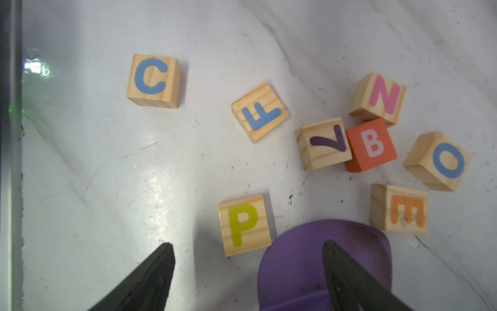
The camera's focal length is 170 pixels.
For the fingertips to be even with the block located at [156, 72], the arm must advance 7 cm.
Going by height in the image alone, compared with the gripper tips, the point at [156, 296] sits lower.
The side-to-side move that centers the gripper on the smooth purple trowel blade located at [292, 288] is 3 cm right.
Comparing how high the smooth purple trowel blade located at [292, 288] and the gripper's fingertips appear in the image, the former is lower.
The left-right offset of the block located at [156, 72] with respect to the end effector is 6 cm left.
